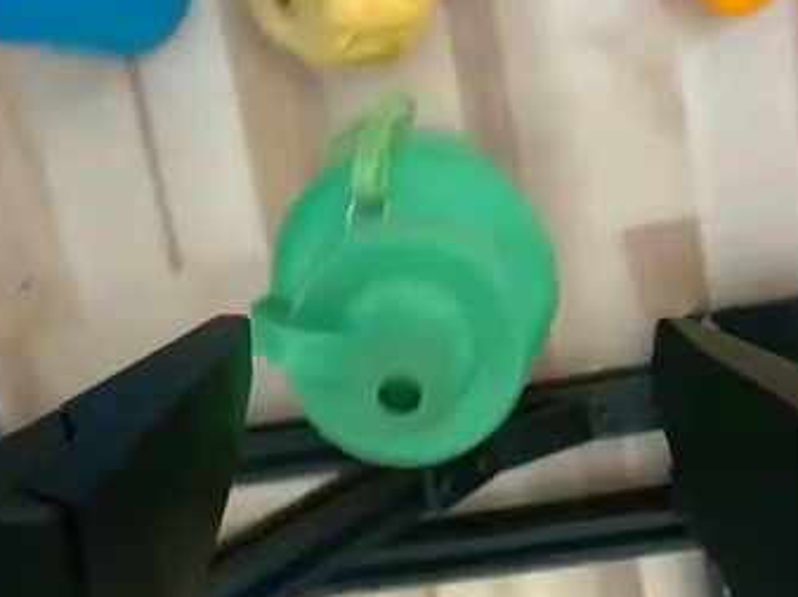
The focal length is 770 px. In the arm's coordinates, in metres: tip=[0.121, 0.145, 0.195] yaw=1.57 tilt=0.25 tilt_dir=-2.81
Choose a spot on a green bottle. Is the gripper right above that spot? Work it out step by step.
Green bottle: pixel (411, 300)
Where the gripper would land: (454, 302)
Offset right in the picture ≈ -0.007 m
Offset up in the picture ≈ 0.000 m
Picture right, in the arm's axes = (cos(yaw), sin(yaw)) = (cos(1.57), sin(1.57)) = (0.001, 1.000)
Picture up, in the arm's axes = (-sin(yaw), cos(yaw)) = (-1.000, 0.001)
Move = offset right * picture right + offset up * picture up = -0.007 * (0.001, 1.000) + 0.000 * (-1.000, 0.001) = (0.000, -0.007) m
Goal = tip + move = (0.121, 0.145) + (0.000, -0.007) = (0.121, 0.138) m
Length of the move = sqrt(0.000^2 + (-0.007)^2) = 0.007 m
Lined up (within 0.02 m)? 0.007 < 0.02, so yes
